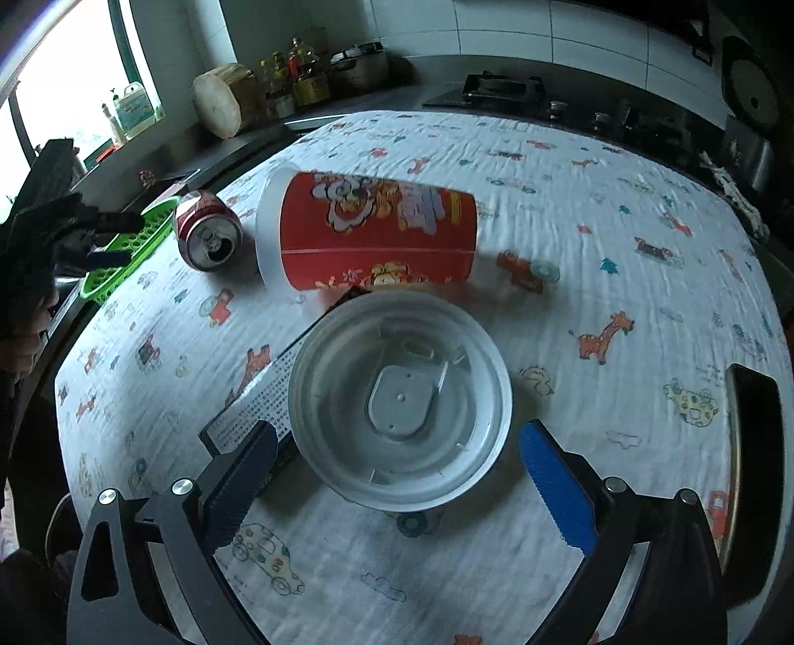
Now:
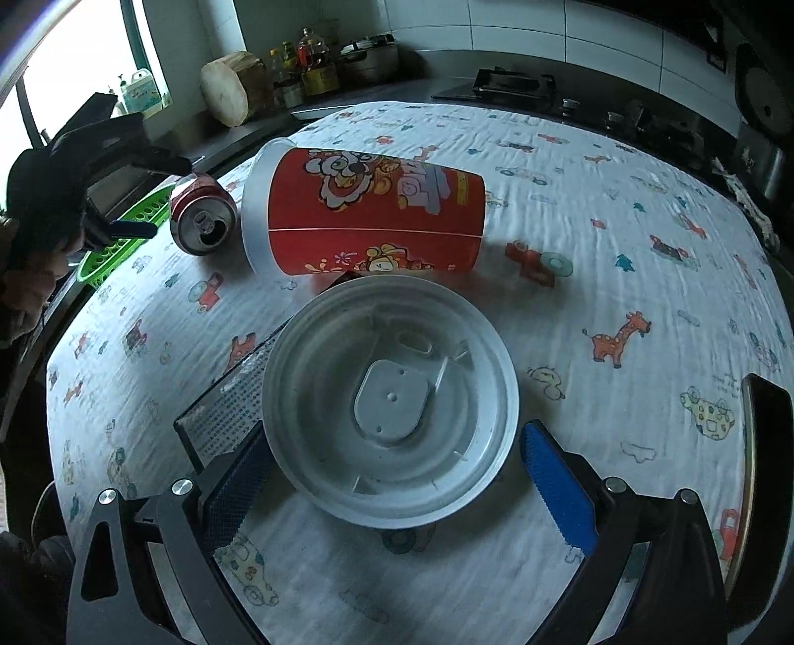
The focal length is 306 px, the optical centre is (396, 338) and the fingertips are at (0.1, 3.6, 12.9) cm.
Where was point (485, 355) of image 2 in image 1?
[480, 359]
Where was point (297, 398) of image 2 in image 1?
[317, 403]
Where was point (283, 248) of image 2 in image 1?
[295, 268]
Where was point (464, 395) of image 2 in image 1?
[464, 394]
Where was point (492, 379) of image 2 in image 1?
[487, 380]
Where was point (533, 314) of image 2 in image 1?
[524, 319]
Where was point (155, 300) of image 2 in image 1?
[165, 316]
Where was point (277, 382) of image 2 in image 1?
[299, 391]
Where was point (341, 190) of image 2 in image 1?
[346, 215]
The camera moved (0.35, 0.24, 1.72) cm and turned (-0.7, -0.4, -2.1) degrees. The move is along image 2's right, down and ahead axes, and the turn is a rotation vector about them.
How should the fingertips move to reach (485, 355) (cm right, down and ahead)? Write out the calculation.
In image 1: (480, 359)
Lens distortion: small
Corrected for the turn = (480, 359) rotated by (0.7, 0.4, 2.1) degrees = (481, 358)
Disparity in x = 481 - 485 = -4 px, too small to triangulate
Estimated depth: about 12.0 cm
Right of the camera = (x - centre x) * depth / focal length = (485 - 396) * 12.0 / 306 = 3.5 cm
Down from the camera = (y - centre y) * depth / focal length = (355 - 338) * 12.0 / 306 = 0.7 cm
From the fingertips = (right, down, depth) - fingertips = (3.5, 0.7, 12.0) - (0.1, 3.6, 12.9) = (3.4, -2.9, -0.9) cm
Between the fingers? no
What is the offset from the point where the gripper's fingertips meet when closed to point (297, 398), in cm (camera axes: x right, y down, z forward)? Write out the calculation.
In image 1: (317, 403)
Lens distortion: too large to triangulate
Estimated depth: about 11.0 cm
Right of the camera: about -3.7 cm
Down from the camera: about 2.3 cm
From the fingertips = (right, down, depth) - fingertips = (-3.7, 2.3, 11.0) - (0.1, 3.6, 12.9) = (-3.8, -1.3, -1.9) cm
Between the fingers? no
